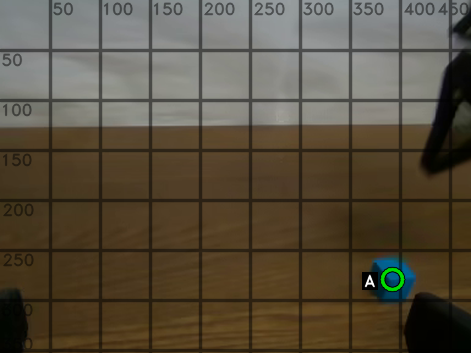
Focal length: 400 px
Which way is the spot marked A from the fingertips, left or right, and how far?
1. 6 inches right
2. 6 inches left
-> 1
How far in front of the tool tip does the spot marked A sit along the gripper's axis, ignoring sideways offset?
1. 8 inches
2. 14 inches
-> 1
